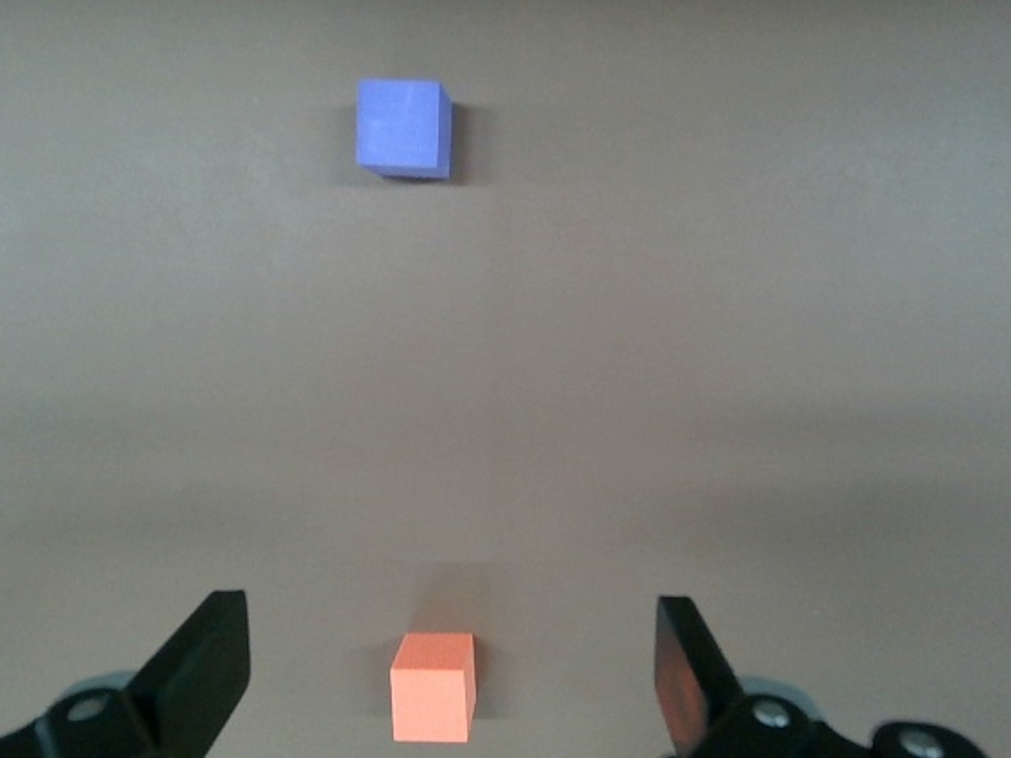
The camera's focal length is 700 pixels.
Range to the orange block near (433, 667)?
about 55.4 cm
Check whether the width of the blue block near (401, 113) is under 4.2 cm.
no
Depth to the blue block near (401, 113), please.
about 49.1 cm
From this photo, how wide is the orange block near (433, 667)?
about 6.6 cm
